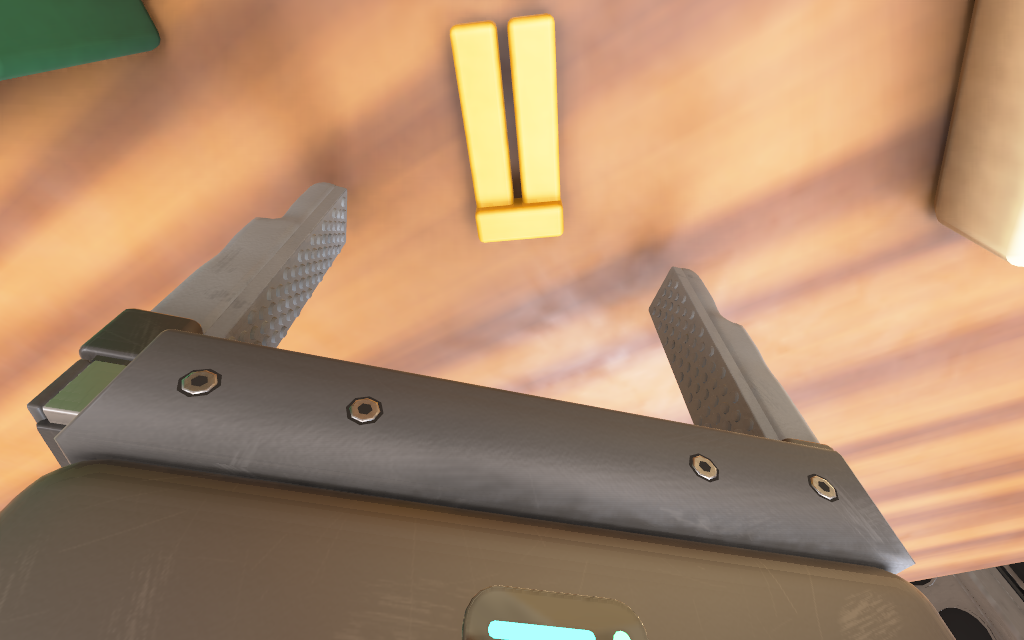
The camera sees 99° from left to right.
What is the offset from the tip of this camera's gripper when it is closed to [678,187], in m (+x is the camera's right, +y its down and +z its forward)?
(0.058, -0.024, 0.002)

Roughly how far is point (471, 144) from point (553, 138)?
2.6 centimetres

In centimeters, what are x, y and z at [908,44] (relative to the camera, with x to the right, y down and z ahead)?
(11.5, -8.0, 12.6)

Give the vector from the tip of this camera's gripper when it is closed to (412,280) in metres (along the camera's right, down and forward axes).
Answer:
(-0.040, 0.007, 0.026)

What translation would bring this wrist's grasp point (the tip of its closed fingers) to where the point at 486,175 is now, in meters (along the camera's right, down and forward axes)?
(-0.008, -0.024, -0.008)

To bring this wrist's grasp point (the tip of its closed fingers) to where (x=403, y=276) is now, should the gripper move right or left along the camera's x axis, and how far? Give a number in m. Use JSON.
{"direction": "left", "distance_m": 0.044}

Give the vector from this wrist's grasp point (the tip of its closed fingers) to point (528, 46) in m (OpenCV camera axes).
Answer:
(0.005, -0.053, -0.030)

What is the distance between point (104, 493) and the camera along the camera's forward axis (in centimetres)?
4.3

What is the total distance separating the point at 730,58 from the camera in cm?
12.9

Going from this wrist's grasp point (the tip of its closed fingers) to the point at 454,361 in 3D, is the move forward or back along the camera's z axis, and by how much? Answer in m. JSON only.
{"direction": "forward", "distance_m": 0.054}

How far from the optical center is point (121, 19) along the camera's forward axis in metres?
0.113

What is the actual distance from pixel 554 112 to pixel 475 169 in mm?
30

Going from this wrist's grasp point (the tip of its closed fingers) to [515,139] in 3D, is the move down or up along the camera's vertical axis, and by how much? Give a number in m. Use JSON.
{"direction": "up", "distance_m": 0.036}

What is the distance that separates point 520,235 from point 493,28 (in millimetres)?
60

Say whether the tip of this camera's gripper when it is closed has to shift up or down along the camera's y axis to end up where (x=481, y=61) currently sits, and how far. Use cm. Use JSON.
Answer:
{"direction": "up", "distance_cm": 5.0}

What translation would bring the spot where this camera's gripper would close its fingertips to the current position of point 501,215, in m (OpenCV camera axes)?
(-0.003, -0.012, -0.004)

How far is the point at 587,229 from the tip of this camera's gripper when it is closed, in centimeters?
3.3

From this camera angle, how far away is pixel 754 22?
123 millimetres

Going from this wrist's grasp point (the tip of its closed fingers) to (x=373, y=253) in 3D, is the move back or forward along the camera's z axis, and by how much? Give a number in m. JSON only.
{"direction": "forward", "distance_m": 0.019}

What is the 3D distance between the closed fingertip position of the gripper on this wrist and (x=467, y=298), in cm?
3.9
